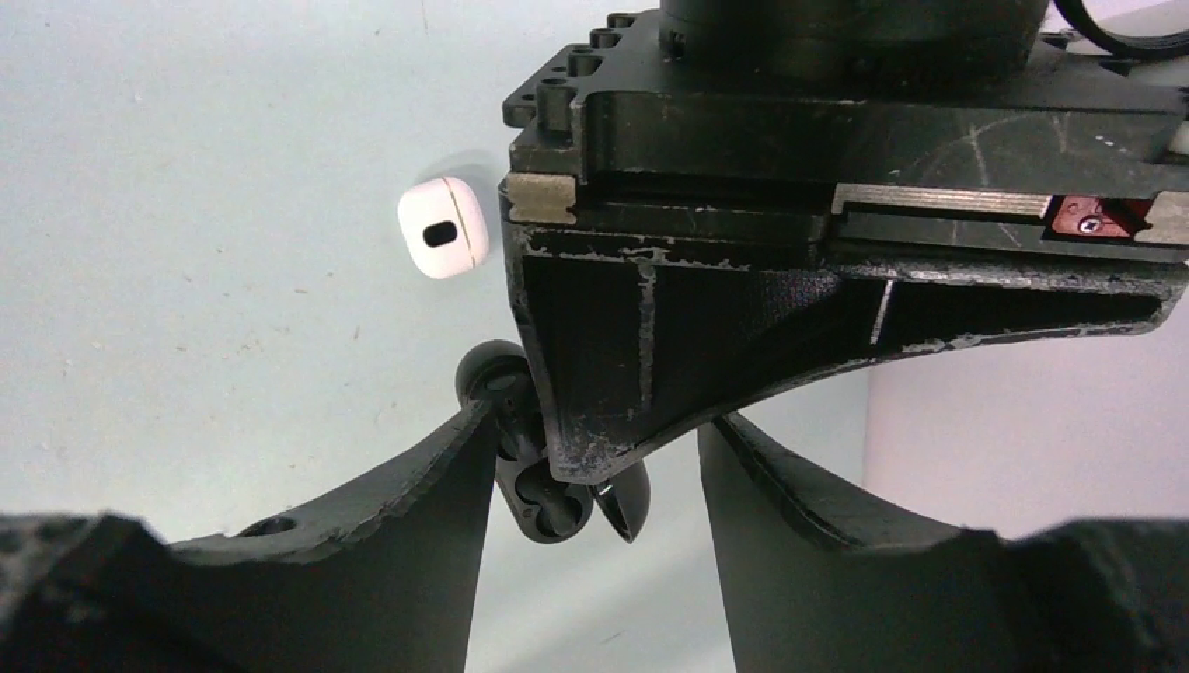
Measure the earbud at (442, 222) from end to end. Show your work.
True size ≈ 5.3 cm
Edge pixels: (429, 181), (458, 273)
Size in the image = √((458 − 429)² + (273 − 181)²) = 96 px
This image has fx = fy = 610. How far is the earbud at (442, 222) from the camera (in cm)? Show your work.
Depth = focal length × true size / size in the image = 610 × 5.3 / 96 = 33.7 cm
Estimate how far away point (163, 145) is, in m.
0.279
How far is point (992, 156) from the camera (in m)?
0.073
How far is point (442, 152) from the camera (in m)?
0.343
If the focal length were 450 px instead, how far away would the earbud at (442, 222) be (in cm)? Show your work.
Depth = focal length × true size / size in the image = 450 × 5.3 / 96 = 24.8 cm
